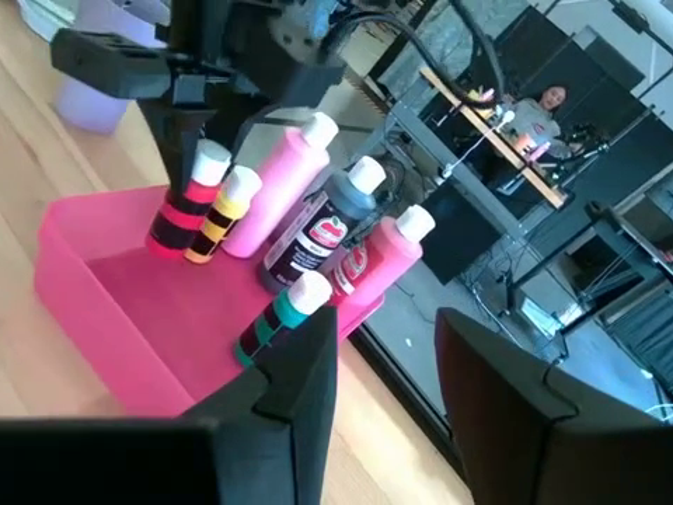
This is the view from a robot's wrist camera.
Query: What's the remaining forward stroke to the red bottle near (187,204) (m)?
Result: Depth-wise, along the approach, the red bottle near (187,204) lies in front of the fingers by 0.227 metres.
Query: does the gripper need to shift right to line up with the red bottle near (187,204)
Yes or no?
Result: no
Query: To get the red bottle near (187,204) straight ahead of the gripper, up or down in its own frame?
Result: For pointing at the red bottle near (187,204), the required vertical shift in the gripper's frame is down.
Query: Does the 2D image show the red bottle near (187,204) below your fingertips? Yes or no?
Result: No.
